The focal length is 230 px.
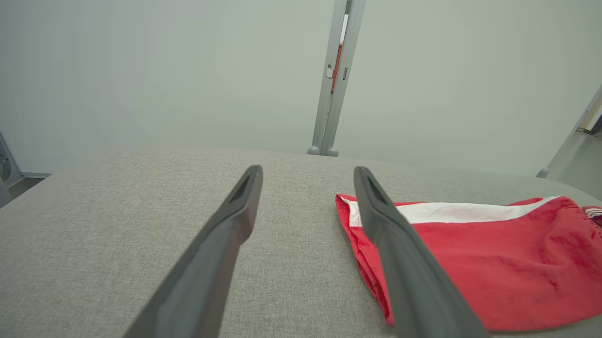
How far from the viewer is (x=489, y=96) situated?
2.414ft

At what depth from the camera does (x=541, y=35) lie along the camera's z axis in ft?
2.14

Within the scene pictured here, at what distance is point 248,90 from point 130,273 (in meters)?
0.56

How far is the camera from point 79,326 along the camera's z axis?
0.505 ft

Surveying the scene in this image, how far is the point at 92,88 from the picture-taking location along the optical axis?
62.2 centimetres

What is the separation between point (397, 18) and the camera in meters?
0.60

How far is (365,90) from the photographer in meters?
0.69

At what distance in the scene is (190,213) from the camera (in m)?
0.26

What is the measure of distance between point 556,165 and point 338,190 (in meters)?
1.17

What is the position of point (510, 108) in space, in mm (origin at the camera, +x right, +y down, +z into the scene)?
(726, -184, 763)

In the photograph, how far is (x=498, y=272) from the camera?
7.95 inches

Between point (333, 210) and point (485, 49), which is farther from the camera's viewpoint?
point (485, 49)

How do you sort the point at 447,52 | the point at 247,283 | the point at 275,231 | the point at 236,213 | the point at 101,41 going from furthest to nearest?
the point at 447,52 → the point at 101,41 → the point at 275,231 → the point at 247,283 → the point at 236,213

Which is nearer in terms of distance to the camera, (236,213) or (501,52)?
(236,213)

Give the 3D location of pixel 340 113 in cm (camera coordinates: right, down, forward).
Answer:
(12.7, -15.2, 72.4)

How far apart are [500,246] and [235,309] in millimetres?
277

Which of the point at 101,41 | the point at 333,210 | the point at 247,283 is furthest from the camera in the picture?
the point at 101,41

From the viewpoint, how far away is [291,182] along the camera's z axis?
0.34 m

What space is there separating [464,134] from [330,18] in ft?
2.01

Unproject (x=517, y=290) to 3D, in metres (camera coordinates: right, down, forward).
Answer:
(0.189, 0.113, 0.188)

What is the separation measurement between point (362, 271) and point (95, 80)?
0.81 metres

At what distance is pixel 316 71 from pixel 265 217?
514mm

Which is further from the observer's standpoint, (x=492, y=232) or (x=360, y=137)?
(x=360, y=137)
